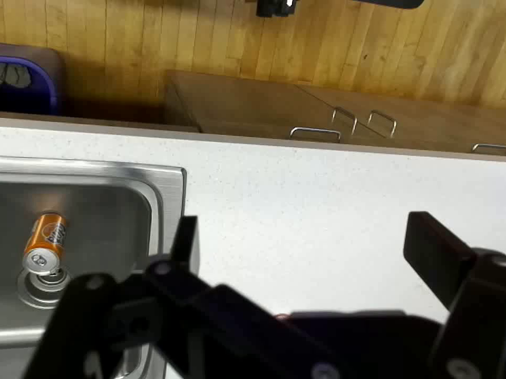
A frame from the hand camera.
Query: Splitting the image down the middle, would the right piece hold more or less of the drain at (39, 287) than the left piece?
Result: less
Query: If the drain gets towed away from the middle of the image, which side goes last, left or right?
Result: right
